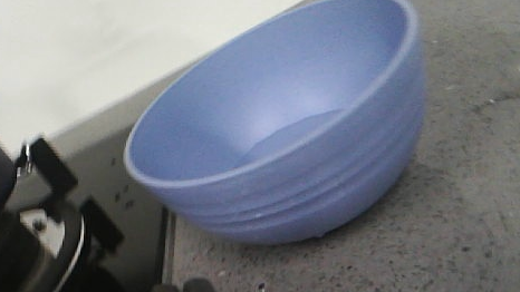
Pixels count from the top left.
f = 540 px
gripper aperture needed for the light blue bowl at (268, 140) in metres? 0.120 m, roughly.
